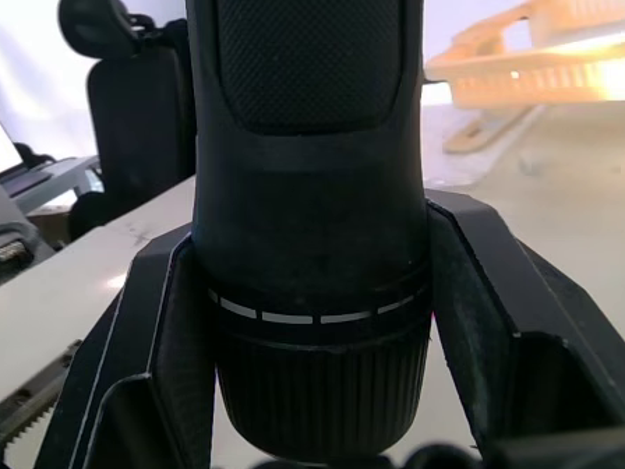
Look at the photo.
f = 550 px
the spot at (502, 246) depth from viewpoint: 7.4 centimeters.
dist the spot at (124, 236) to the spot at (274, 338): 55.4 centimeters.
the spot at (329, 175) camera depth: 7.1 centimeters.
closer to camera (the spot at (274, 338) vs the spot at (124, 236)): The spot at (274, 338).
